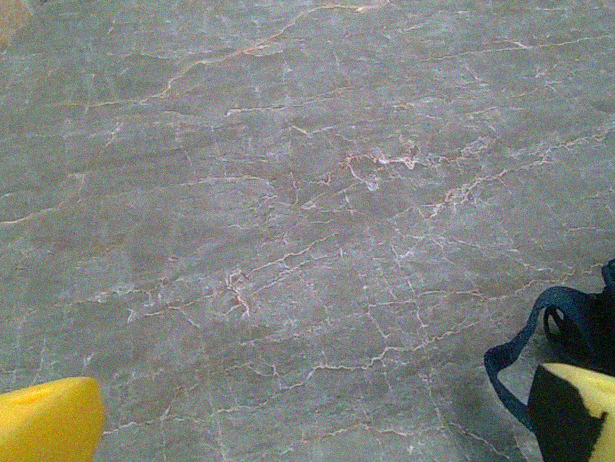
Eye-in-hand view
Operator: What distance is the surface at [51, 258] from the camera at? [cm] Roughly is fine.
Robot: 20cm.
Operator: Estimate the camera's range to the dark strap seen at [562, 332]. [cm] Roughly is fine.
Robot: 16cm.
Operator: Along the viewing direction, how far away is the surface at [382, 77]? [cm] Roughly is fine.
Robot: 27cm.
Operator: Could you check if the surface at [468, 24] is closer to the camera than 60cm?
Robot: Yes.
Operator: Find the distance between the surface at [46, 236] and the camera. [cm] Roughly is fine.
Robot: 21cm.
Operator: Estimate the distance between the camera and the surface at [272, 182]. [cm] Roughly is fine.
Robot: 22cm.
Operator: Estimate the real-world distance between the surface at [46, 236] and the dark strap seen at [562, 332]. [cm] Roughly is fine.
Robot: 23cm.
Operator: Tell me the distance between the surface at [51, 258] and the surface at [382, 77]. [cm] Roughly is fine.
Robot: 21cm.
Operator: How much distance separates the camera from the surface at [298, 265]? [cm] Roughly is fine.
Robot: 19cm.
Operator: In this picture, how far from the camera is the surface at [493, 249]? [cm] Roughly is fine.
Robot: 19cm.
